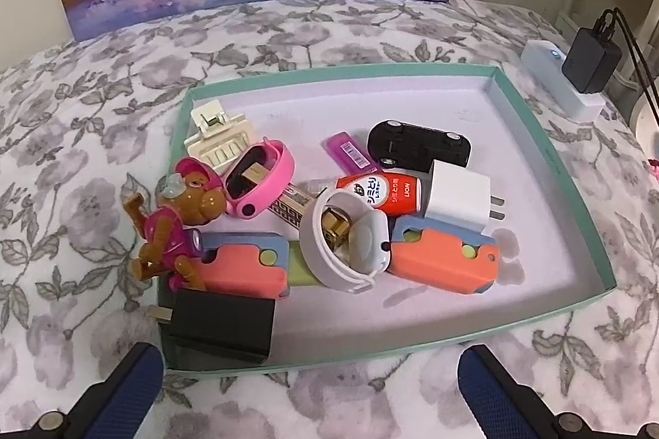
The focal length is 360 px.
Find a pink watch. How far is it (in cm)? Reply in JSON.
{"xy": [247, 200], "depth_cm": 21.4}
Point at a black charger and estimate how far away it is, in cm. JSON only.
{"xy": [582, 61], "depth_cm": 24.8}
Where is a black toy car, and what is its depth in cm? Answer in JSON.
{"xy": [395, 145], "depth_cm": 24.7}
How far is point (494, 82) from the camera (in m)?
0.29
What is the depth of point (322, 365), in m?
0.19
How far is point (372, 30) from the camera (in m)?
0.35
